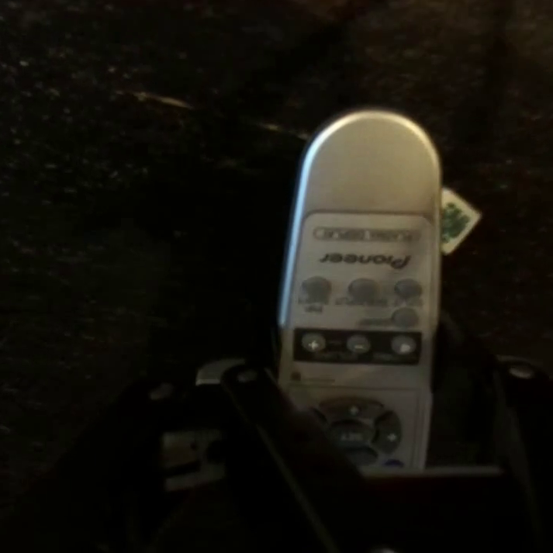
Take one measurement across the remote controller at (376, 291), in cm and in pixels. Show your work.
Physical span ≈ 4.2 cm
Edges: (281, 284), (438, 297)
Apparent span = √((438 − 281)² + (297 − 284)²) = 158 px
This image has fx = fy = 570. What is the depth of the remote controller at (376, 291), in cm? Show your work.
Depth = focal length × physical span / apparent span = 570 × 4.2 / 158 = 15.2 cm
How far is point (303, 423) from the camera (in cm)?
10.0
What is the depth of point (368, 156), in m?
0.144
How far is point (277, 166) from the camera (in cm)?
18.6
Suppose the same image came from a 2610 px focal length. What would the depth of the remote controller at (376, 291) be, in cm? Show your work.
Depth = focal length × physical span / apparent span = 2610 × 4.2 / 158 = 69.4 cm
